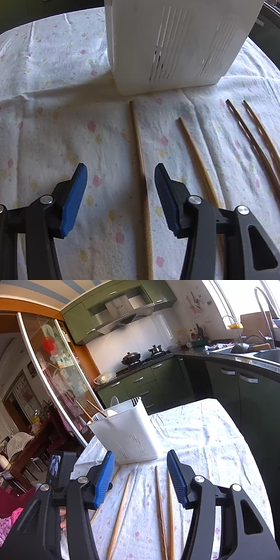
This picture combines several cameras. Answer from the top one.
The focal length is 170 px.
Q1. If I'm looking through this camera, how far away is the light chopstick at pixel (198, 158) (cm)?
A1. About 14.6 cm from the camera.

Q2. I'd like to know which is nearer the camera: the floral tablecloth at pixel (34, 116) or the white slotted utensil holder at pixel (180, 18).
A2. It's the white slotted utensil holder.

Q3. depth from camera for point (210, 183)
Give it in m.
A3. The depth is 0.137 m.

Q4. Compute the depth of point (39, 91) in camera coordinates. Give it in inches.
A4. Approximately 6.2 in.

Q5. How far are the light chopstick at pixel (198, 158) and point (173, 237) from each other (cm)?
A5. Roughly 7.1 cm in a straight line.

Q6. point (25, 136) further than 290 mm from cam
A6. no

